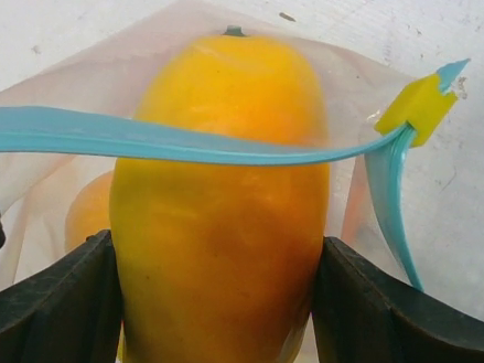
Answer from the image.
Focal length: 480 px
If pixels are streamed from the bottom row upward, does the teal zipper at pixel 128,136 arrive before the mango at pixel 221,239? No
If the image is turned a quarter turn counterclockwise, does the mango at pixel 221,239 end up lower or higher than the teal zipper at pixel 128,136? Higher
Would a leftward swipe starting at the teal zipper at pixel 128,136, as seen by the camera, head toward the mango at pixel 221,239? No
